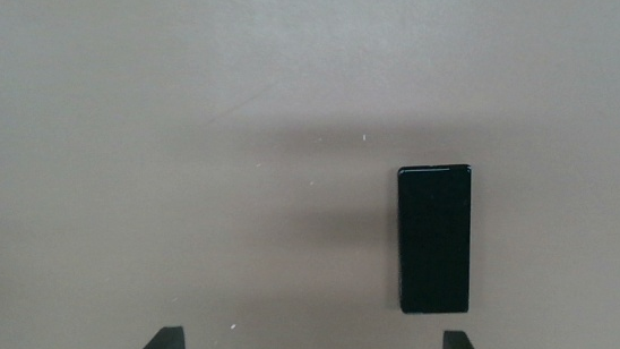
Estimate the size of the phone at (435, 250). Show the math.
True size ≈ 15.8 cm
Edge pixels: (435, 166), (435, 313)
Size in pixels = 313 − 166 = 147 px
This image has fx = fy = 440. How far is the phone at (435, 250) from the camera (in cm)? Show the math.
Depth = focal length × true size / size in pixels = 440 × 15.8 / 147 = 47.3 cm
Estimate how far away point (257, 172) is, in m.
0.438
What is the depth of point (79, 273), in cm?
46.3
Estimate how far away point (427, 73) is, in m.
0.415
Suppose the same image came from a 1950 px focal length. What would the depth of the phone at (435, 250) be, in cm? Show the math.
Depth = focal length × true size / size in pixels = 1950 × 15.8 / 147 = 209.6 cm
